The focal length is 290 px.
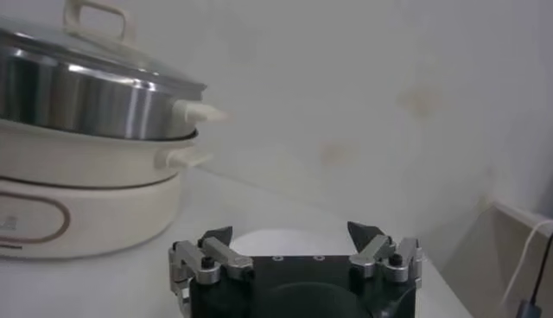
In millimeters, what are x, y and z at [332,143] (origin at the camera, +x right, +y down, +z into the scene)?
(130, -49, 692)

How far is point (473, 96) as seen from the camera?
2.069 feet

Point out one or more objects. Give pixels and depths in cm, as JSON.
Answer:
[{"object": "steamer", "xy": [87, 96], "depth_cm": 26.4}]

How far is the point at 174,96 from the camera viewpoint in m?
0.328

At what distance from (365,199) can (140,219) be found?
0.527 meters

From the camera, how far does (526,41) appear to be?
598 millimetres

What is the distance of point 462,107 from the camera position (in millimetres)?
638

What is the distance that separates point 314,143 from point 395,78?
0.777ft

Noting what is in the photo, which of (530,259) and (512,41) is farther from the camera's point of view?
(512,41)

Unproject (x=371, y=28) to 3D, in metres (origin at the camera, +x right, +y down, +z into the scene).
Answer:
(0.209, -0.304, 0.633)

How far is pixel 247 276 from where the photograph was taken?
0.465 feet

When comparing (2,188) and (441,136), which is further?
(441,136)

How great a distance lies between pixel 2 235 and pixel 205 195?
0.330 metres

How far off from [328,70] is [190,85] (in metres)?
0.406

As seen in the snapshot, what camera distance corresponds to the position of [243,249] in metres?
0.410

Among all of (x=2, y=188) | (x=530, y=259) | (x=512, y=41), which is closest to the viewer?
(x=2, y=188)

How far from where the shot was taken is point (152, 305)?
29.1 cm

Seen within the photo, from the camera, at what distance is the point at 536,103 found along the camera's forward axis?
2.025ft
